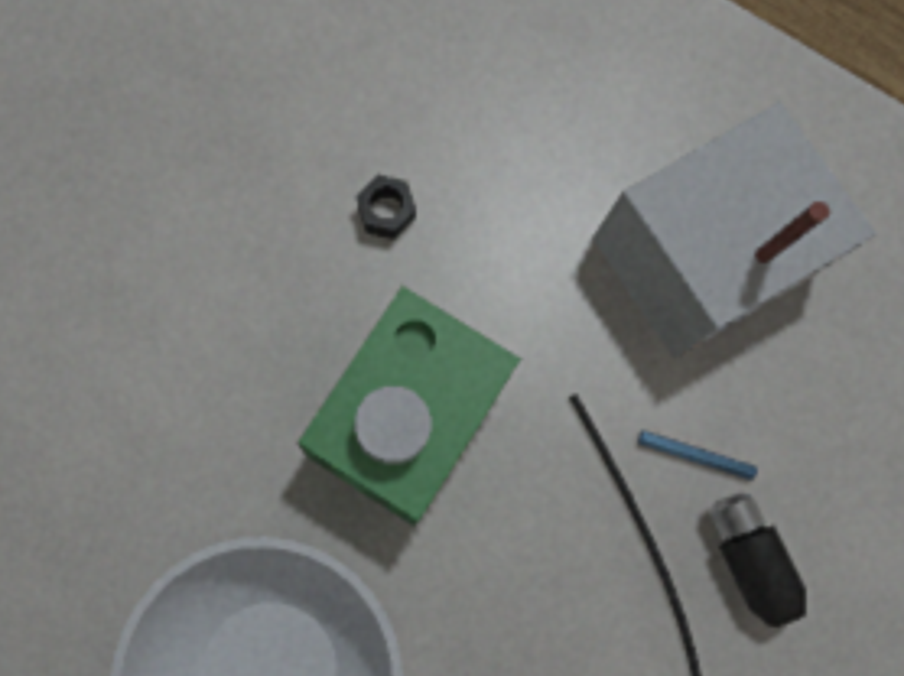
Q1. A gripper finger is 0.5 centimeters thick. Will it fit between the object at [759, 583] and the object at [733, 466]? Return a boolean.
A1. True

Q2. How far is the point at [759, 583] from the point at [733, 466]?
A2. 4.1 centimeters.

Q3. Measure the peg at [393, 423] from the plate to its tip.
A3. 1.2 centimeters.

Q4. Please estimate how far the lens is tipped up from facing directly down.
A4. 16°.

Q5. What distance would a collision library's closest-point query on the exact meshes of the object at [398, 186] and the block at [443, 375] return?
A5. 2.8 centimeters.

